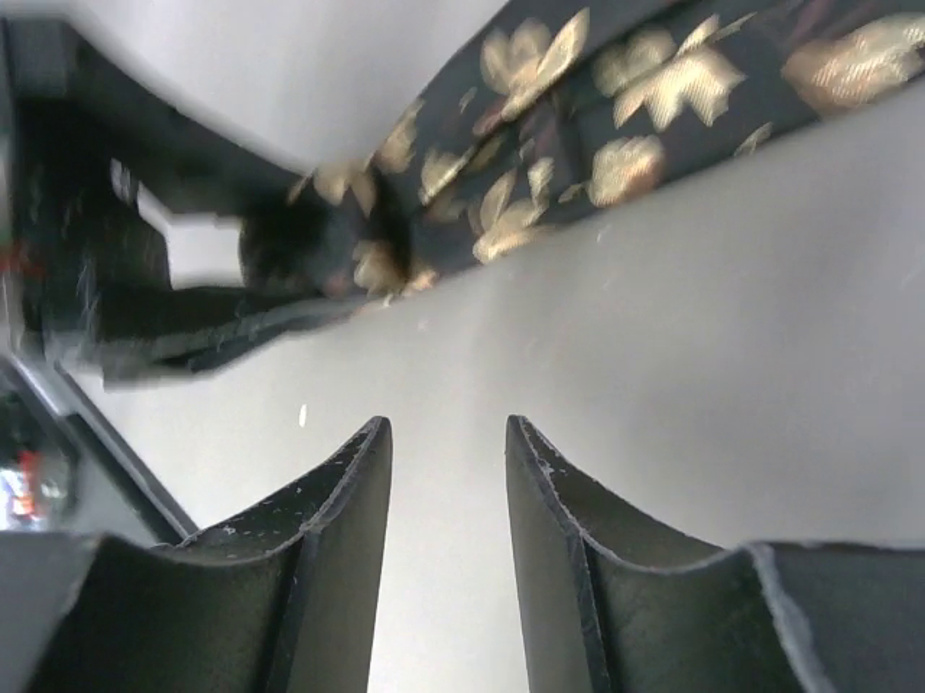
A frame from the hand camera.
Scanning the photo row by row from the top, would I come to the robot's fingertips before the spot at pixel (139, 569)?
yes
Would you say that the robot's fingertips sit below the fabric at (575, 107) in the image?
yes
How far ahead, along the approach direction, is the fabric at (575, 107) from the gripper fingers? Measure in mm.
87 mm
